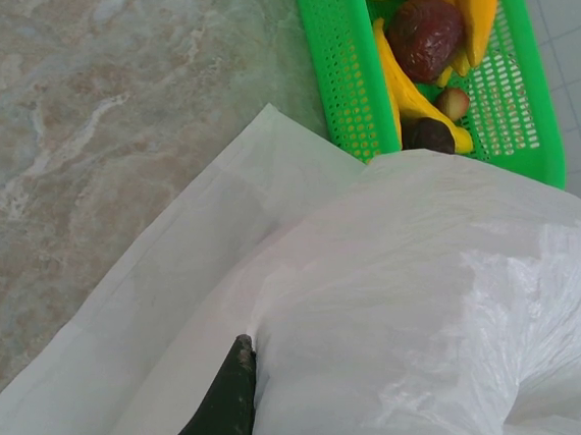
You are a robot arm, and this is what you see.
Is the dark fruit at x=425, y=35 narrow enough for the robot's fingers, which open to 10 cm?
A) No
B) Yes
B) Yes
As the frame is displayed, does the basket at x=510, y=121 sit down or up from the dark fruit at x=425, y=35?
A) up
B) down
B) down
